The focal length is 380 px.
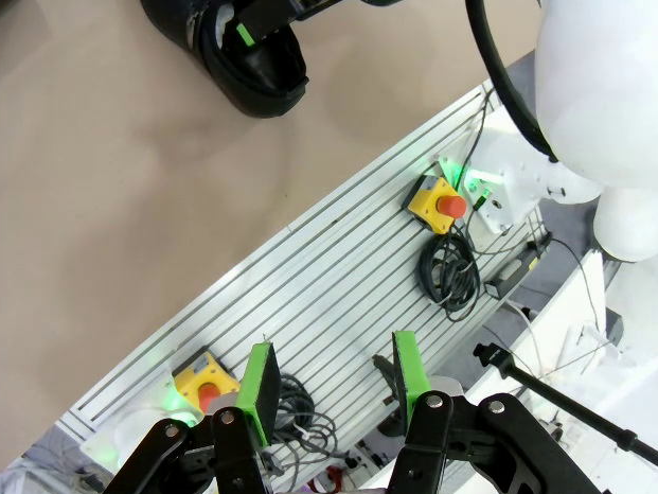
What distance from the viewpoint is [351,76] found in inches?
17.04

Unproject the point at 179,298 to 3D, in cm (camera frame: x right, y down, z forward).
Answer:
(-16.8, 5.7, 40.7)

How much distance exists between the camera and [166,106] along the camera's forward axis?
1.161ft

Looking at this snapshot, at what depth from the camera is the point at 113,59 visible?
31.6cm

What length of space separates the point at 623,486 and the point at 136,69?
5.056 feet

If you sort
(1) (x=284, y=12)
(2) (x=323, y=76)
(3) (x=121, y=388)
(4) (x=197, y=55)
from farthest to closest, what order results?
(3) (x=121, y=388)
(2) (x=323, y=76)
(4) (x=197, y=55)
(1) (x=284, y=12)

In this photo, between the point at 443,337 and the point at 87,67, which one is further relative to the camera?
the point at 443,337

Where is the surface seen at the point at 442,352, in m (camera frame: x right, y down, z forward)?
(0.250, 0.232, 0.803)

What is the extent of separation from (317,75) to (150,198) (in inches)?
9.08

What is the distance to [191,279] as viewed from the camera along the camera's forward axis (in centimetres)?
40.8

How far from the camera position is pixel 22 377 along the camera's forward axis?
33.4 centimetres

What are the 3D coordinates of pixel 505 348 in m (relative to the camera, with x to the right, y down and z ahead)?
(0.415, 0.237, 0.816)

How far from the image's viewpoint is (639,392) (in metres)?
0.805

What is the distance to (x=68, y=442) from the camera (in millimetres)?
1395

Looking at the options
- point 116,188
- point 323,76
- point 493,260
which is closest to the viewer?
point 116,188

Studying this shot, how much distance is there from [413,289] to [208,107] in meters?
0.510

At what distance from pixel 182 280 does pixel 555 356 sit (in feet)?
3.117

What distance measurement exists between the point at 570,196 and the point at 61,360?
2.469 feet

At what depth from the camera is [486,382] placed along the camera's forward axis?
77.2 centimetres

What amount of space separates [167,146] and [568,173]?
561mm

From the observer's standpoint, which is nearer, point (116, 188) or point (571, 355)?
point (116, 188)

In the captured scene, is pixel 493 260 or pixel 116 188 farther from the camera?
pixel 493 260

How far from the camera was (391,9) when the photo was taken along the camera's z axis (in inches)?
16.97
